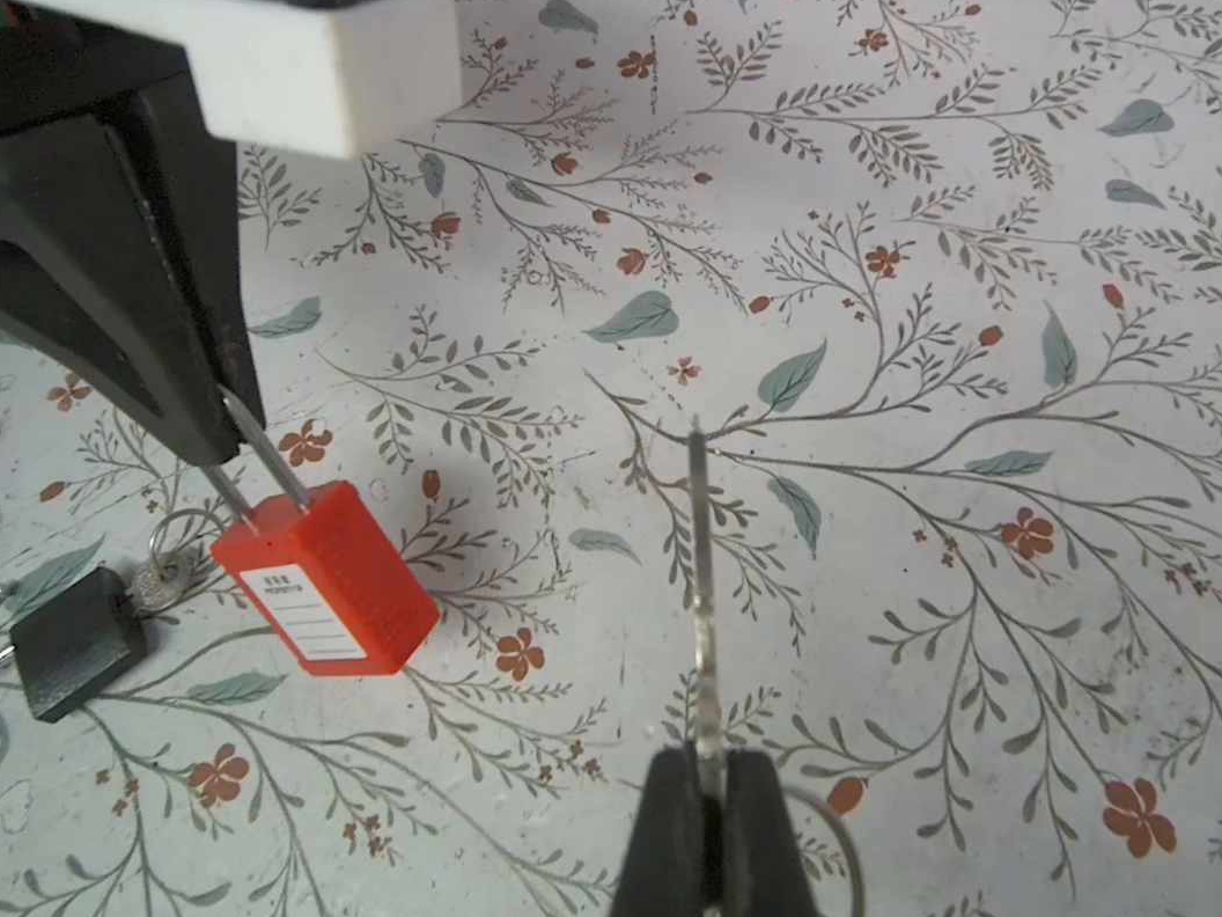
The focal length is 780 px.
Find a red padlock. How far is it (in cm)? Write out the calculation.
Pixel: (310, 555)
Edges: (242, 586), (357, 493)
Apparent size = sqrt((357 - 242)^2 + (586 - 493)^2) = 148 px
Real size: about 3.7 cm
Distance from the camera = focal length * real size / apparent size = 780 * 3.7 / 148 = 19.5 cm
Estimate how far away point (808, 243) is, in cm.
30.3
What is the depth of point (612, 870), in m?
0.211
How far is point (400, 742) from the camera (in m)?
0.226
